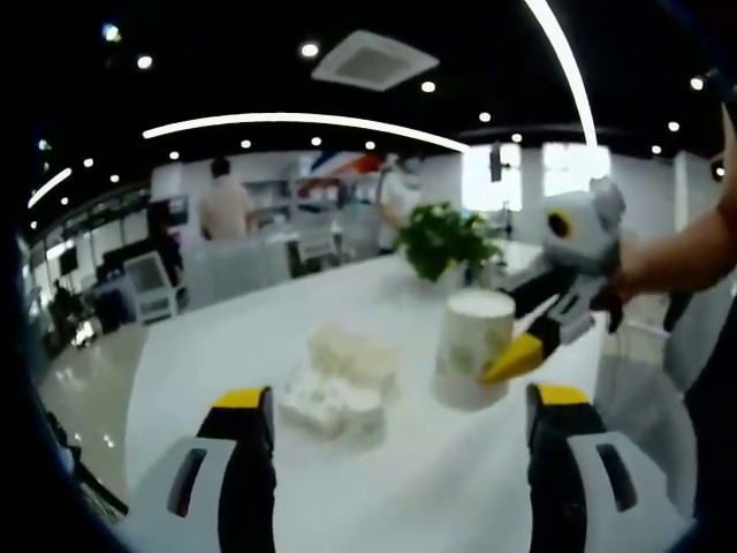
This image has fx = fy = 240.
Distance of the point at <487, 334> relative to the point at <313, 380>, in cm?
About 31.9 centimeters.
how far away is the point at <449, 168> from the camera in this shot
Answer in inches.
Around 232.8 inches.
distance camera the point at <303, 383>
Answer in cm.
Its depth is about 36.8 centimeters.
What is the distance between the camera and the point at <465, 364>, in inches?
It's roughly 6.6 inches from the lens.
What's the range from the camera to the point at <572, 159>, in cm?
The point at <572, 159> sits about 369.7 centimeters away.
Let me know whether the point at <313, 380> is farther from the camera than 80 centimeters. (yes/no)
No
